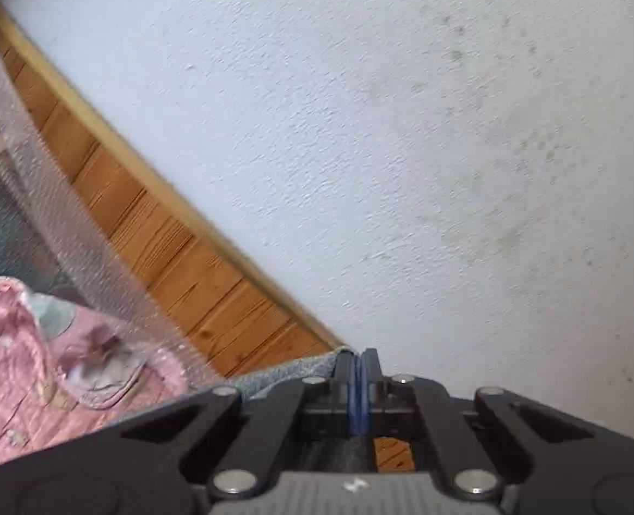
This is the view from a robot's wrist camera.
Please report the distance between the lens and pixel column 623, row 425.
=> 78.3 centimeters
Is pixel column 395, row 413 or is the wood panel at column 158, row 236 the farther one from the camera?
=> The wood panel at column 158, row 236
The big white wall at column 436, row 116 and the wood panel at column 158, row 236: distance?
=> 40.8 centimeters
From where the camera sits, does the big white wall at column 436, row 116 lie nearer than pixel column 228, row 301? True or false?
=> True
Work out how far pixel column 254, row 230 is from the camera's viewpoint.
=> 54.6 centimeters
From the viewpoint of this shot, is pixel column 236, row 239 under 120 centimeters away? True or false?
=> True
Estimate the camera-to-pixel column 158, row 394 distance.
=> 52.0 centimeters
